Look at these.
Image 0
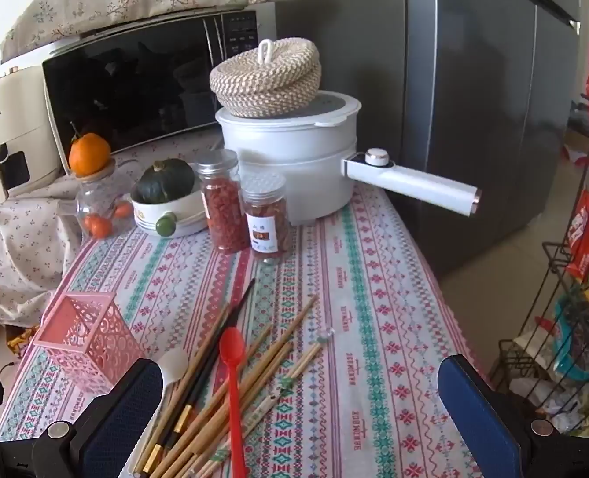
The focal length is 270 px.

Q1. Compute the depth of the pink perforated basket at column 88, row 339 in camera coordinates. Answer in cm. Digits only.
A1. 23.5

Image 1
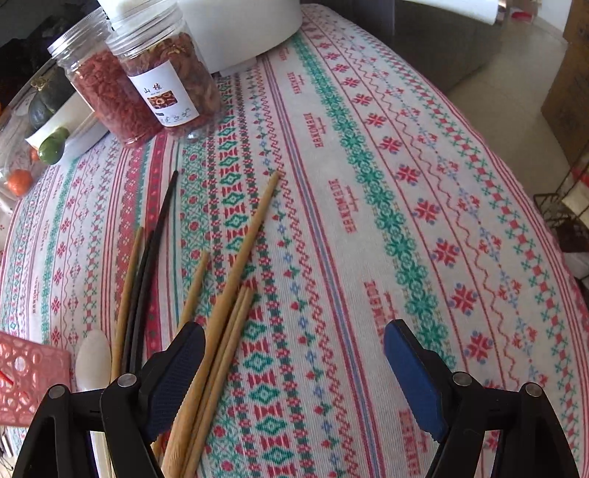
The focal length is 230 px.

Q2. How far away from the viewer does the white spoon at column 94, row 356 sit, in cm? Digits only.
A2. 14.0

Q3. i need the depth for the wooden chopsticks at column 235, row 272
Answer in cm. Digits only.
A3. 15.1

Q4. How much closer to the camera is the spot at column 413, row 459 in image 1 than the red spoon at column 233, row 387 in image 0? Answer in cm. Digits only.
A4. 19.1

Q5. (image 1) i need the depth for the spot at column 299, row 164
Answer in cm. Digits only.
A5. 18.1

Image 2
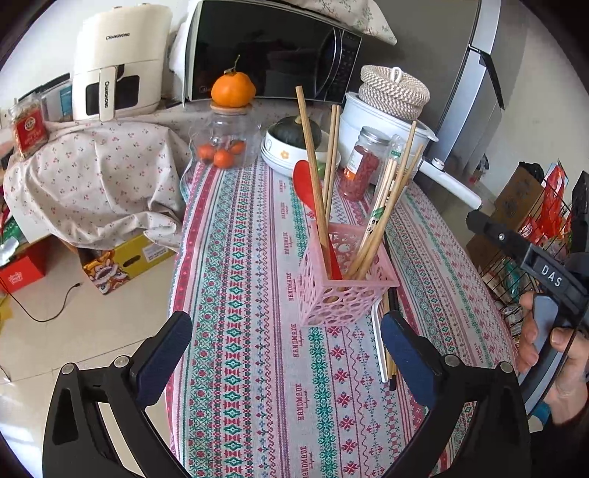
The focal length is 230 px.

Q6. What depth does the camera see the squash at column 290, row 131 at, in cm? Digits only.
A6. 39.1

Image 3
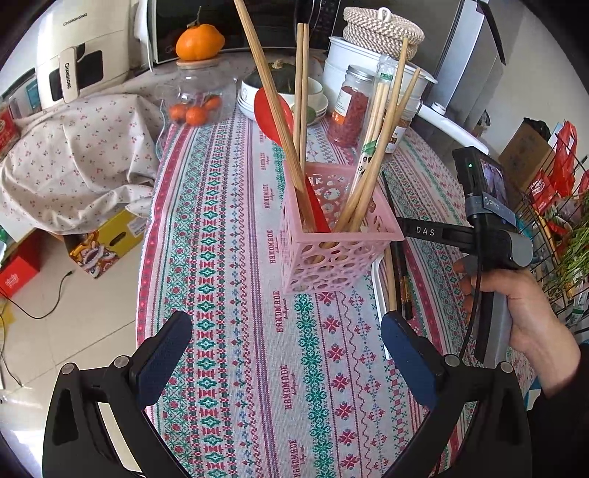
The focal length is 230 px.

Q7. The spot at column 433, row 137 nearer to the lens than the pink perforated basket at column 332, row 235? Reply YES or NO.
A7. NO

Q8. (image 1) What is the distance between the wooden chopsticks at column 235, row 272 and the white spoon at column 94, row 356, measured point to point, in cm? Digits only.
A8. 12.5

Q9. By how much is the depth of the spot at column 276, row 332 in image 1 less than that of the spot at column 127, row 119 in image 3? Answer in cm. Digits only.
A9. 17.0

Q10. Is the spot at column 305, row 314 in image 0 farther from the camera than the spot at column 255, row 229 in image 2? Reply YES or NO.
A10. YES

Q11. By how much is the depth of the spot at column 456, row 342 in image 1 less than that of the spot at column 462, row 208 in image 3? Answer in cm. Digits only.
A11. 22.6

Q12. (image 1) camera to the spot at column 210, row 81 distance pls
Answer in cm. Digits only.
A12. 18.4

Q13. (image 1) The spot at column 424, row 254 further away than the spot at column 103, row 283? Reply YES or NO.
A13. NO

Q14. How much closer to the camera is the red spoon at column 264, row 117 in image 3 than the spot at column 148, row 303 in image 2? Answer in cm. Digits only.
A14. 37.1

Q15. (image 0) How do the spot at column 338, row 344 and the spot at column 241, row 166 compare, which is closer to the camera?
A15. spot at column 338, row 344

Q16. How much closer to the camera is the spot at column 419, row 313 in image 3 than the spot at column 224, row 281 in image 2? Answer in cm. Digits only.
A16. 4.9

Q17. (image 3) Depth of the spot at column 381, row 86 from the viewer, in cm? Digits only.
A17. 13.5

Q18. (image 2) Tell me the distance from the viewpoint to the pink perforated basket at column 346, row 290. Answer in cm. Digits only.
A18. 19.3

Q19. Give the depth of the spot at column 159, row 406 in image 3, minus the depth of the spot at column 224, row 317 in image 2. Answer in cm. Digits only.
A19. -10.2

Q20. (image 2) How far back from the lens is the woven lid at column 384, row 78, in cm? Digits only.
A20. 31.1

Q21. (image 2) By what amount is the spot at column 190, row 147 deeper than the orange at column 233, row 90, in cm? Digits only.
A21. 10.9

